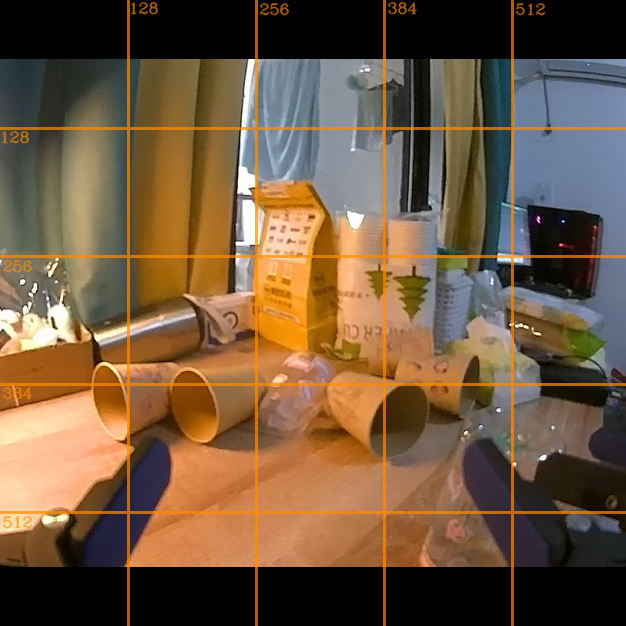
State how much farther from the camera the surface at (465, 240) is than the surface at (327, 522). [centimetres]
110.0
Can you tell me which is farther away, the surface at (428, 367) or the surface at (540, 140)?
surface at (540, 140)
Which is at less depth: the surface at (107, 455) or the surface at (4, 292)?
surface at (107, 455)
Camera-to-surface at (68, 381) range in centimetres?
39.4
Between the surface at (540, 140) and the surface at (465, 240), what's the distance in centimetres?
162.8
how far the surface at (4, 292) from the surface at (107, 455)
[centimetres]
31.8
